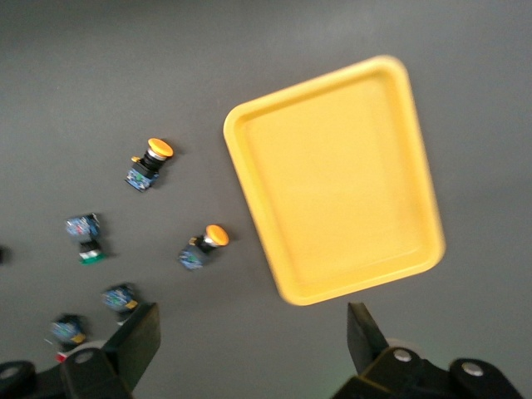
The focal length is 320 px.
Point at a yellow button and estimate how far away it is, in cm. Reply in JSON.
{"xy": [160, 147], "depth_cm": 47.3}
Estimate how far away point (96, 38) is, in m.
0.460
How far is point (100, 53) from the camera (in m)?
0.465
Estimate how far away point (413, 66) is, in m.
0.461
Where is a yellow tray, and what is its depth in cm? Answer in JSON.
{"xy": [327, 151], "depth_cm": 49.3}
